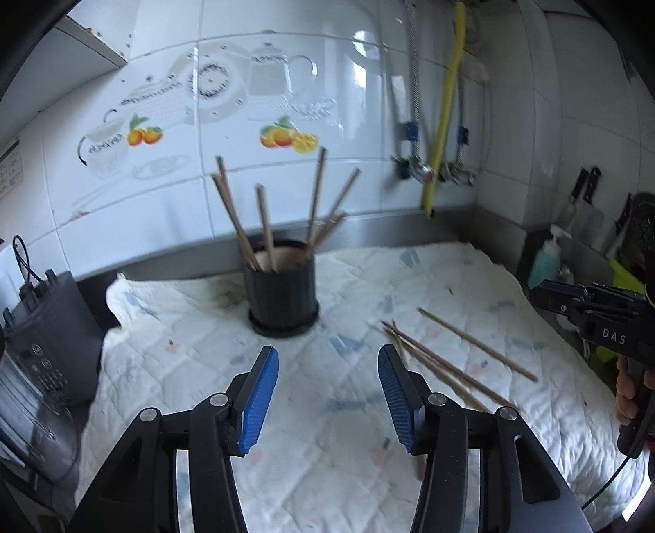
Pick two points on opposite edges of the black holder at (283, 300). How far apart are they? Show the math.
Actual span ≈ 9.6 cm
Edge pixels: (248, 302), (315, 294)
Span in pixels = √((315 − 248)² + (302 − 294)²) = 67 px
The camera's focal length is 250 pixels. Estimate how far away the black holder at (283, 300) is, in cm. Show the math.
Depth = focal length × actual span / span in pixels = 250 × 9.6 / 67 = 35.8 cm
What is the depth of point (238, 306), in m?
0.415
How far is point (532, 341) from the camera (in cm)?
31.1
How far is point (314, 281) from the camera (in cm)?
36.0
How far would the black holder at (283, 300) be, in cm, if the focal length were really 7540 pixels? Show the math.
Depth = focal length × actual span / span in pixels = 7540 × 9.6 / 67 = 1080.4 cm
